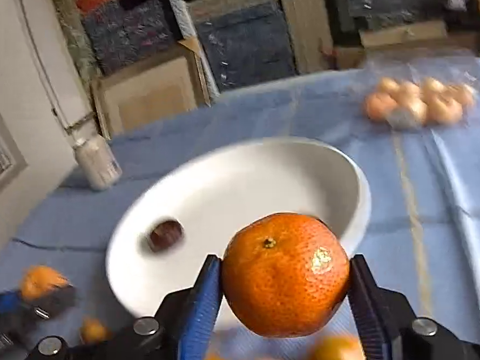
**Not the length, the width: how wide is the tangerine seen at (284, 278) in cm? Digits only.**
4.4

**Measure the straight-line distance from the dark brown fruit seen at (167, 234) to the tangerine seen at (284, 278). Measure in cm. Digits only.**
24.2

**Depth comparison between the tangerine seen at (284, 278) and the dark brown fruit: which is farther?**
dark brown fruit

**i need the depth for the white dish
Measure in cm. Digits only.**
39.0

